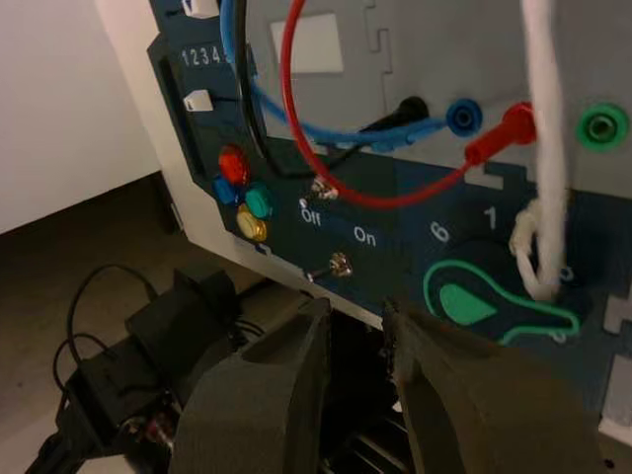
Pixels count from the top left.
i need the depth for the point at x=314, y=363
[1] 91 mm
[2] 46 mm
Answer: [1] 91 mm
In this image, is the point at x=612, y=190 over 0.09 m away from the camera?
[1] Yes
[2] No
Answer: [1] Yes
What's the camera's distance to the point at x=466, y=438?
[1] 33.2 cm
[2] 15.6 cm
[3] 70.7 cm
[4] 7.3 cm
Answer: [4] 7.3 cm
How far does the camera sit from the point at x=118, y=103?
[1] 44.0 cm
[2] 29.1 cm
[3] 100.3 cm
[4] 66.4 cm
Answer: [4] 66.4 cm
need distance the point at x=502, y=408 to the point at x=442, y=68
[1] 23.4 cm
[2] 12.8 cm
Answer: [2] 12.8 cm
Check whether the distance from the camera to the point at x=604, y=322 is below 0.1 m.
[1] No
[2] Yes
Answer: [1] No
